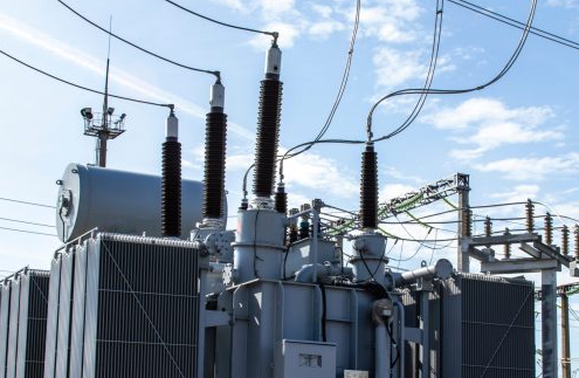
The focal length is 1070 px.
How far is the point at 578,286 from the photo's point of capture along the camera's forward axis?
46.6m

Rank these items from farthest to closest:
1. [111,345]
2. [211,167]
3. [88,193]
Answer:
[88,193] → [211,167] → [111,345]

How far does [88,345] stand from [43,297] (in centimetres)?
405

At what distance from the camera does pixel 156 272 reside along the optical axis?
14334 millimetres

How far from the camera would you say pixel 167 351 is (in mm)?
14106

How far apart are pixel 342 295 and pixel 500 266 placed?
8.04 meters

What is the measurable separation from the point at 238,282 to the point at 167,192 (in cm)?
240

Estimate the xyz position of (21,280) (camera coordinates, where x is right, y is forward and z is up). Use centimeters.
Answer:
(-458, 1852, -157)

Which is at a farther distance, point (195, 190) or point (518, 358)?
point (195, 190)

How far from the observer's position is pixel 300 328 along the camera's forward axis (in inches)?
596

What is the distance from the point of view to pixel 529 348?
1692 cm

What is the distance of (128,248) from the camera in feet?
47.0

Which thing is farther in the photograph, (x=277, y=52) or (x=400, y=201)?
(x=400, y=201)

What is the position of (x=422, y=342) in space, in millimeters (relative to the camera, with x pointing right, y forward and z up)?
(2090, 16613, -2405)

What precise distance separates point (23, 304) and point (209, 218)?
12.3ft

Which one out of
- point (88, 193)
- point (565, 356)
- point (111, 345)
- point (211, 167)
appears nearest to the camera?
point (111, 345)

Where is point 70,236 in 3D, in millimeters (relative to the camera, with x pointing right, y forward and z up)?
(-3993, 19769, -882)

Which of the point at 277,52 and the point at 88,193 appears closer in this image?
the point at 277,52

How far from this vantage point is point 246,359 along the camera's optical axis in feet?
49.7

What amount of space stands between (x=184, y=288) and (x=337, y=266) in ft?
8.88

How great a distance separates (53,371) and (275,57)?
227 inches

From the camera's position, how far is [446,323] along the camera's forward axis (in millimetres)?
16433

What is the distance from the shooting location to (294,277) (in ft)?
53.4
